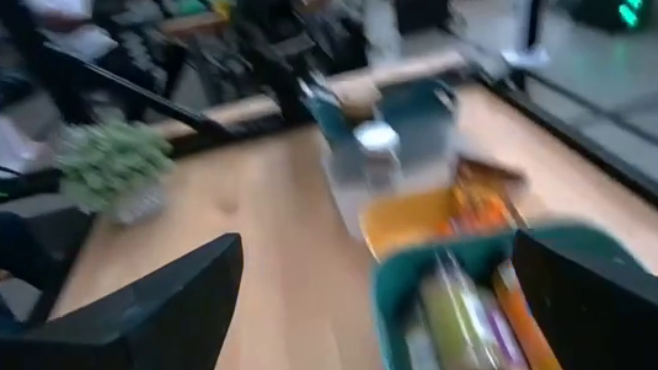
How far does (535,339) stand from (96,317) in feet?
0.99

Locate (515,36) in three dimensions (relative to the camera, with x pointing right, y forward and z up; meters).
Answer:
(1.515, 3.182, 1.205)

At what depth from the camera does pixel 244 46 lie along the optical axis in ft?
1.70

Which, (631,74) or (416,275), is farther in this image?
(631,74)

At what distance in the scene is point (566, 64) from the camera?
2934 millimetres

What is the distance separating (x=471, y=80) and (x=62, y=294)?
0.77 metres

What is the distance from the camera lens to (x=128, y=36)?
210.1cm

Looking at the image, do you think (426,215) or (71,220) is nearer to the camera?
(426,215)

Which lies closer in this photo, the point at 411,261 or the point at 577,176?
the point at 411,261

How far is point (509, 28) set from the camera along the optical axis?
3504 mm

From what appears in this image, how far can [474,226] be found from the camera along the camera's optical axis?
0.40 metres

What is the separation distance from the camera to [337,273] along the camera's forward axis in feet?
1.50

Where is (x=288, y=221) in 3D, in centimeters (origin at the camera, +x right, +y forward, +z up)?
(-5.5, 54.7, -5.0)

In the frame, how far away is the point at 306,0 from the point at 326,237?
0.32 m

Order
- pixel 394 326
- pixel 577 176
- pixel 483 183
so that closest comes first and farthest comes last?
pixel 394 326
pixel 483 183
pixel 577 176

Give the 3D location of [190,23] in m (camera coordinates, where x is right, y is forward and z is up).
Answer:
(-0.698, 2.010, 0.810)

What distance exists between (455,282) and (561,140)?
38.7 cm

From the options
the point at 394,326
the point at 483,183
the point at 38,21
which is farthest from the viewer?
the point at 38,21

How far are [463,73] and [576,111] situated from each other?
2026 millimetres

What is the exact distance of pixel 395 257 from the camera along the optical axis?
351 mm

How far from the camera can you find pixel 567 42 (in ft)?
10.71

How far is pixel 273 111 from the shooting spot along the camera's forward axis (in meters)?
0.82

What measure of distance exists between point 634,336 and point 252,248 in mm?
480
